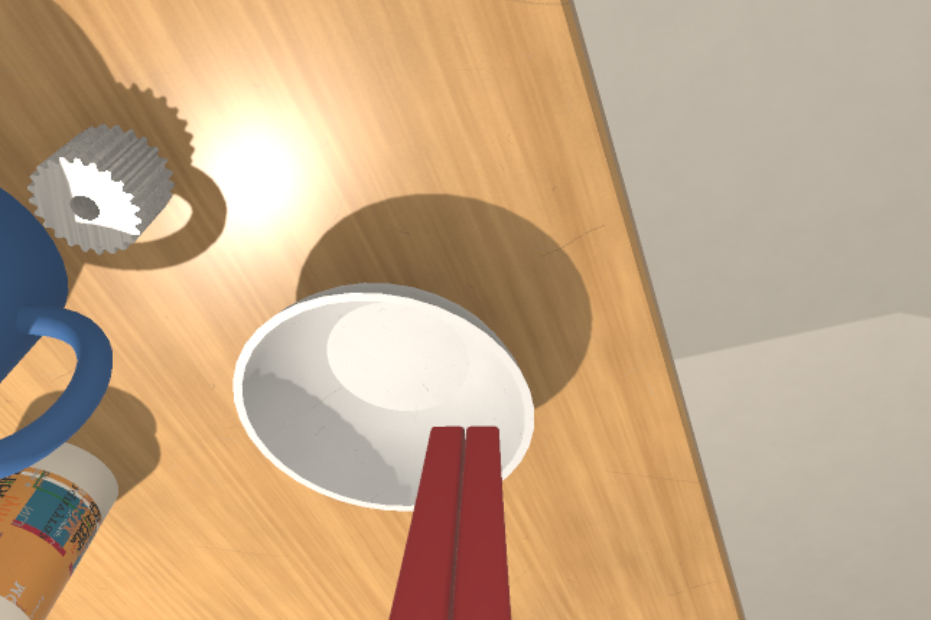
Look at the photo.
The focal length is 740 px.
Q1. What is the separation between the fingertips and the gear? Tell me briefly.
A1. Roughly 13.3 centimetres.

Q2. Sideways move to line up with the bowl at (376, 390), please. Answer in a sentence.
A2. It's 4.0 centimetres to the left.

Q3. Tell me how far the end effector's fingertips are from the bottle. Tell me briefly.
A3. About 21.6 centimetres straight-line.

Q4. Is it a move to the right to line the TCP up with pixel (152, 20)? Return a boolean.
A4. False

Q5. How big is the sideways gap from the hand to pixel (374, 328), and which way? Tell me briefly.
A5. 3.8 centimetres to the left or so.

